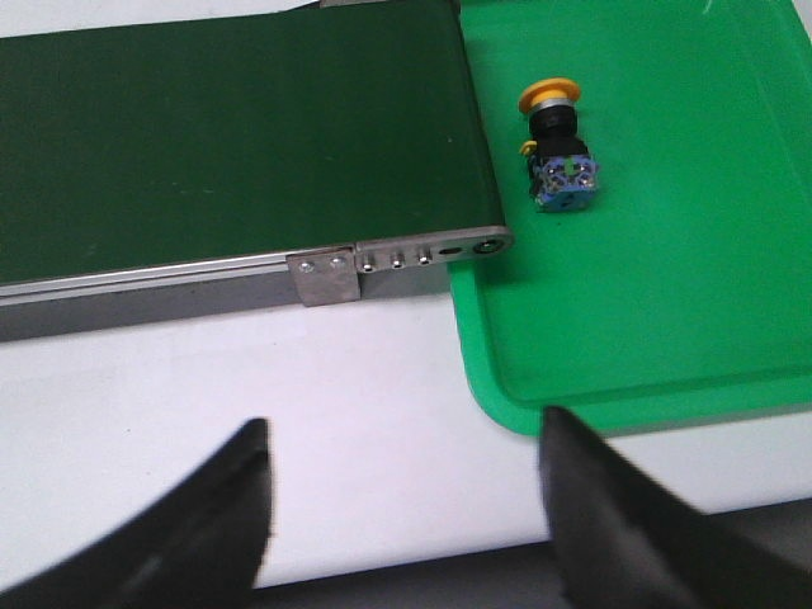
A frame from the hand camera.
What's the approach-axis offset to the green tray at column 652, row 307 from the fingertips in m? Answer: For the fingertips to be even with the green tray at column 652, row 307, the arm must advance 0.244 m.
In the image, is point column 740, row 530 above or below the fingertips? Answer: In the image, point column 740, row 530 is below the fingertips.
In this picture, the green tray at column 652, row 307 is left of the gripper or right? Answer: In this image, the green tray at column 652, row 307 sits on the gripper's right.
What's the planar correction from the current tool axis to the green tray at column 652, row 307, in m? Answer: To center the green tray at column 652, row 307 on the tool axis, the gripper moves 0.142 m right and 0.068 m down.
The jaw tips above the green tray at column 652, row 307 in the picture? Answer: No.
